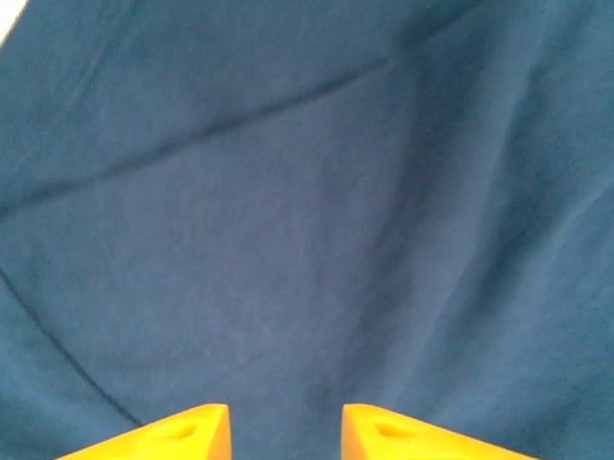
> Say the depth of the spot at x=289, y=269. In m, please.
0.158 metres
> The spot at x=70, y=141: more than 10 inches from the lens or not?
no
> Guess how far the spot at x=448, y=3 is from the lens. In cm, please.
14.6 centimetres
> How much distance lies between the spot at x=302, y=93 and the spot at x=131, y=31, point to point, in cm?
5.1 centimetres
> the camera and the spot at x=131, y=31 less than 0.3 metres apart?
yes
